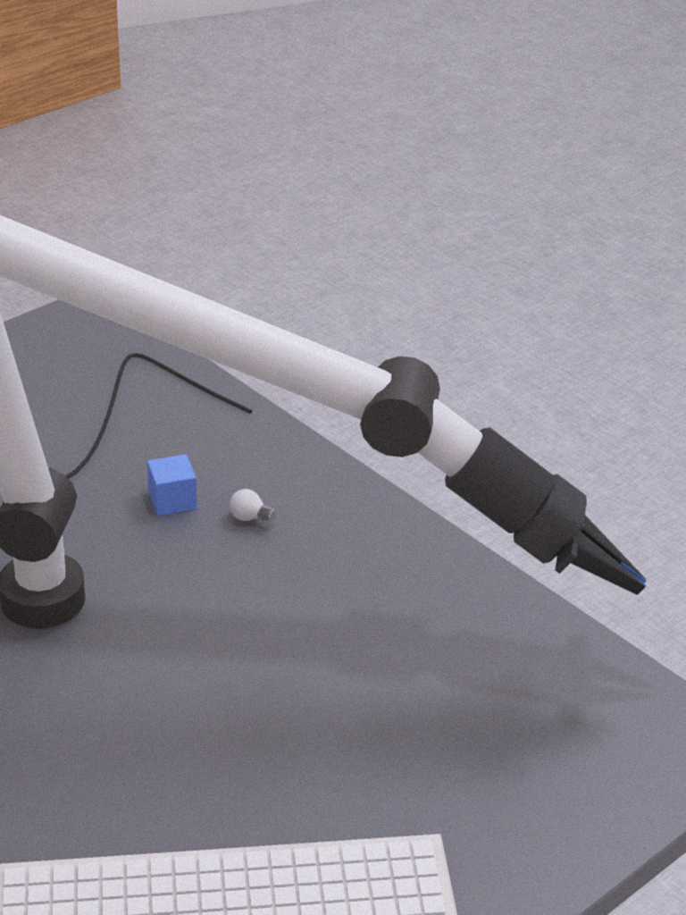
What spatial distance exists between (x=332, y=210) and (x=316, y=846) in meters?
2.672

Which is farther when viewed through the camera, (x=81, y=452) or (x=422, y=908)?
(x=81, y=452)

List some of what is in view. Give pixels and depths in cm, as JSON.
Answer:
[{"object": "bulb", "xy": [250, 507], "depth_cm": 178.7}]

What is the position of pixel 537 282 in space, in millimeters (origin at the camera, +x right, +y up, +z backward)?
(404, 363, -3758)

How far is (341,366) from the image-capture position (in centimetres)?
150.6

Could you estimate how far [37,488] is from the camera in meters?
1.598

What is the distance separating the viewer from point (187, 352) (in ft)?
6.723

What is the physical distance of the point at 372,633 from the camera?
1679mm

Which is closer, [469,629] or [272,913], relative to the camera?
[272,913]

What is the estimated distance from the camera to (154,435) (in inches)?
75.55

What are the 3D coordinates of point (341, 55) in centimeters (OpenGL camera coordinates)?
(-0.3, 103.0, -463.9)

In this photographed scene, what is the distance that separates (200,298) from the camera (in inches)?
58.80

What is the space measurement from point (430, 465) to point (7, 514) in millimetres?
1703

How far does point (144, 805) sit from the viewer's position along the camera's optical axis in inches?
59.05

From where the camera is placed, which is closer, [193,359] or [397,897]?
[397,897]

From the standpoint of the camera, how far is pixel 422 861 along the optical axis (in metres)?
1.438

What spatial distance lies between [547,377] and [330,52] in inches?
60.52

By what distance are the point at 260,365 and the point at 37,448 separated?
0.230 meters
